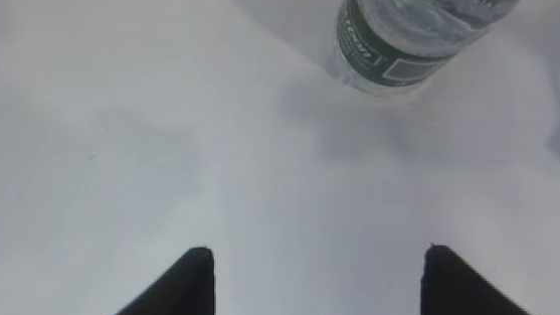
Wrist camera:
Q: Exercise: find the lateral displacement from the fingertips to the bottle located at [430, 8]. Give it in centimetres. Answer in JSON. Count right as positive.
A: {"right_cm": 3.7}
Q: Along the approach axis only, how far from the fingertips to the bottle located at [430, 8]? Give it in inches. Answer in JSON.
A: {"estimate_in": 2.6}
